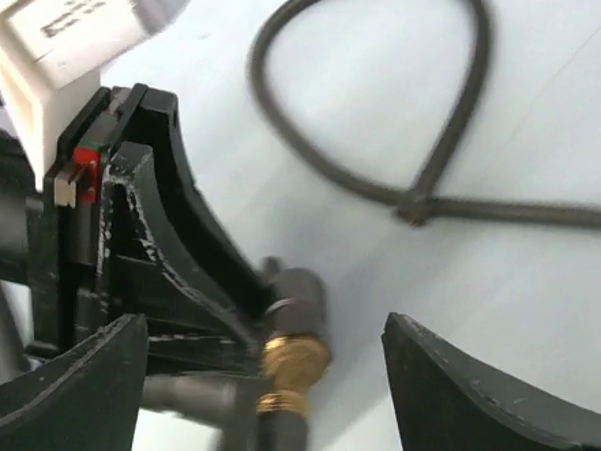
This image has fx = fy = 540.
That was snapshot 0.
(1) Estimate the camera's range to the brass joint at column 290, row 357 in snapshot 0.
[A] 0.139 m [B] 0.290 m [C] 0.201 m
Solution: [C] 0.201 m
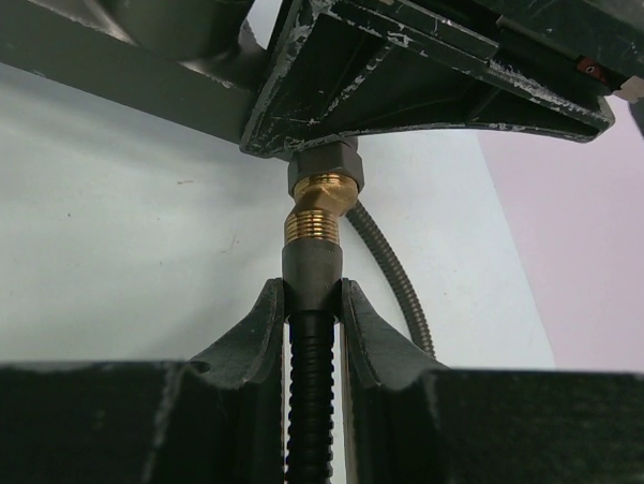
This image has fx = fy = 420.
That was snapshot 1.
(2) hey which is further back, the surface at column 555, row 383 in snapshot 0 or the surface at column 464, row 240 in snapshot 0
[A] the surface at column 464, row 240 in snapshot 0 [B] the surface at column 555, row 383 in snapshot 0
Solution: [A] the surface at column 464, row 240 in snapshot 0
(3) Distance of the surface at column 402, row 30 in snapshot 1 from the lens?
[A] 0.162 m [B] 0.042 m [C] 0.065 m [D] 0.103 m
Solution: [D] 0.103 m
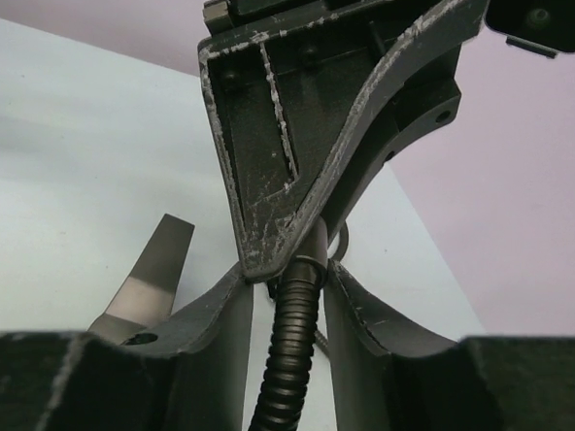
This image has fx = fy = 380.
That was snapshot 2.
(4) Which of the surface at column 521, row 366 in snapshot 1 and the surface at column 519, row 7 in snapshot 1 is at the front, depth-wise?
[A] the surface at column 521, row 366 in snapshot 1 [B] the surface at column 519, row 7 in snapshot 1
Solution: [B] the surface at column 519, row 7 in snapshot 1
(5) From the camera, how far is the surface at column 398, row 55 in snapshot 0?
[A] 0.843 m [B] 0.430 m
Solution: [B] 0.430 m
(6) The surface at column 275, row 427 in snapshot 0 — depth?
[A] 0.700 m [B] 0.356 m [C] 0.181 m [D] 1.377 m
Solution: [C] 0.181 m
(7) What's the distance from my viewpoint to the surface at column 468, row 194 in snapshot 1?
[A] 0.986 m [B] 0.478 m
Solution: [B] 0.478 m
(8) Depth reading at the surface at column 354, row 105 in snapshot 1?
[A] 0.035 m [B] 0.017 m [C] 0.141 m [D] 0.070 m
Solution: [C] 0.141 m
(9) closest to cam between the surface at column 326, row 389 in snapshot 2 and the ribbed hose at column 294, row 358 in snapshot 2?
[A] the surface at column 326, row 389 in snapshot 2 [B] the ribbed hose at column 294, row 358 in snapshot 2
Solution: [A] the surface at column 326, row 389 in snapshot 2
